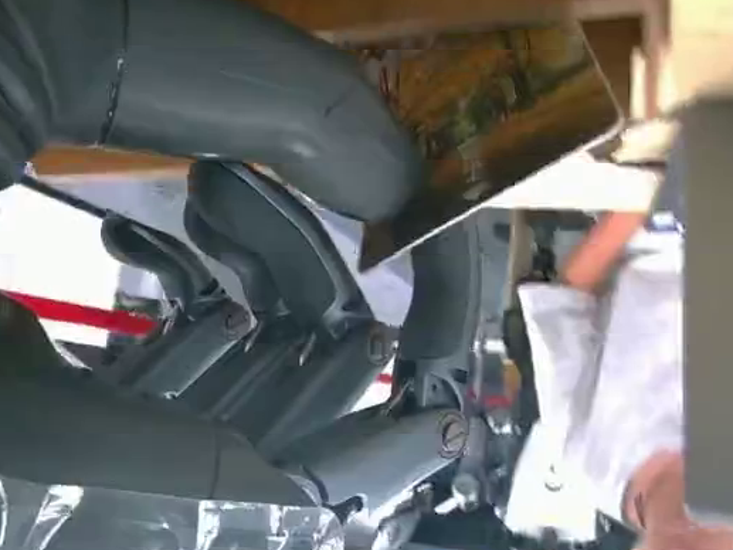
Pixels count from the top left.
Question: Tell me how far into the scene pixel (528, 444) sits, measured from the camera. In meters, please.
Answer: 1.968 m or so.

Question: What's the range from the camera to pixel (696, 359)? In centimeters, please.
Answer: Looks like 28.2 cm.

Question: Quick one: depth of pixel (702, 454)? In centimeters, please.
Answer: Maybe 25.9 cm.

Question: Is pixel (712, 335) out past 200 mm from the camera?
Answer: Yes.

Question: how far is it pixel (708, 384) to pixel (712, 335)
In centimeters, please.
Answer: Around 2.7 cm.

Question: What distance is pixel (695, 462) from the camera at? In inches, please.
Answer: Its depth is about 10.1 in.

